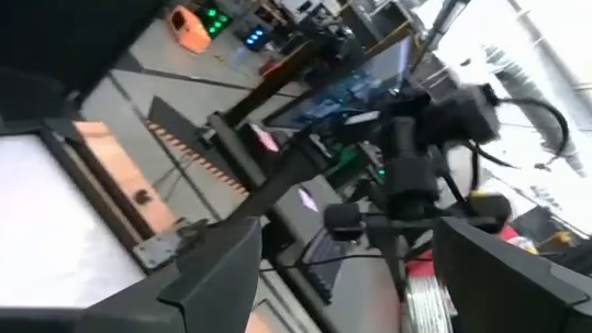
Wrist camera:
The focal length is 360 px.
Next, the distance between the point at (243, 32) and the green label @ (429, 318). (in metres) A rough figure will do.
5.18 metres
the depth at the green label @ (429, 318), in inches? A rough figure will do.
13 inches
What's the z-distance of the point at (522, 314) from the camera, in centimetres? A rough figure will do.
7 centimetres
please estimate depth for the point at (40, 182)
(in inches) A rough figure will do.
26 inches
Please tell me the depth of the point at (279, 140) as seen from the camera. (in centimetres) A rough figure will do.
109 centimetres
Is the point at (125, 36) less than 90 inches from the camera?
Yep
